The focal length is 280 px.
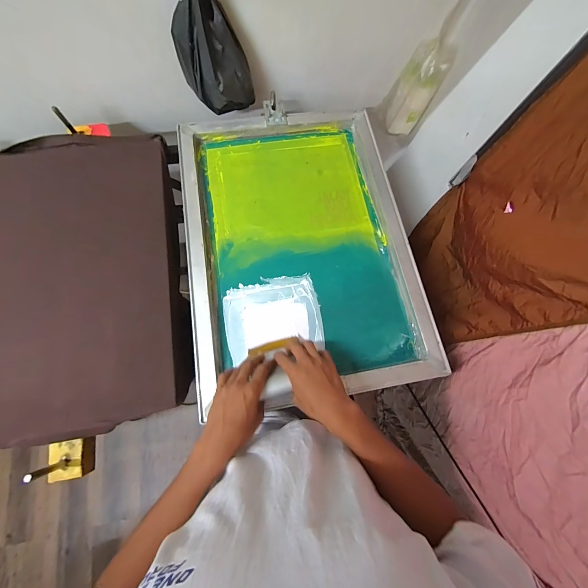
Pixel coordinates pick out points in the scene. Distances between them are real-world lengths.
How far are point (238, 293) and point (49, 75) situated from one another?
1.270m

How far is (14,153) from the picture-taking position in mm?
655

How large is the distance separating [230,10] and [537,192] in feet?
2.324

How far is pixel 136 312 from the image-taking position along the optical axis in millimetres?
594

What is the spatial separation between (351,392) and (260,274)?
294mm

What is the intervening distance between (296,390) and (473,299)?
52.6 cm

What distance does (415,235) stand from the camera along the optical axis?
0.947 meters

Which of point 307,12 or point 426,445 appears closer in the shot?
point 307,12

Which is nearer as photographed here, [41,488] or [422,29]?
[422,29]

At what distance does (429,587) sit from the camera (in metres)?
0.195

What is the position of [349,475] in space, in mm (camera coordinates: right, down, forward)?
(62, 203, 313)

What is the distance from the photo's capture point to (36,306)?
1.852 feet

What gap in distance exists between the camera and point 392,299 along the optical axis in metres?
0.583

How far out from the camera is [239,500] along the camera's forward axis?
0.909 ft

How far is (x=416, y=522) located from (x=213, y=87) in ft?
2.805

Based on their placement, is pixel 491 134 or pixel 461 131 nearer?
pixel 491 134

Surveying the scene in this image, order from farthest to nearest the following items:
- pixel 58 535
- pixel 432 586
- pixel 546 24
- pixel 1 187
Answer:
pixel 58 535 > pixel 1 187 > pixel 546 24 > pixel 432 586

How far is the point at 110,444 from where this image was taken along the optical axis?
1.197 meters

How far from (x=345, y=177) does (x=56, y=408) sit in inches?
29.45

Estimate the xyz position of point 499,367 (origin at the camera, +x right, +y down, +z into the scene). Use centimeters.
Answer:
(40.9, 14.7, 55.6)

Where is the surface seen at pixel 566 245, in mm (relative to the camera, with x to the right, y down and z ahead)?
(435, -78, 444)

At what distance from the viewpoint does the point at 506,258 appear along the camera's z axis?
542 millimetres

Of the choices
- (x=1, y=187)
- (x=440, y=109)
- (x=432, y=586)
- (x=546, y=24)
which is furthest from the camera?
(x=440, y=109)
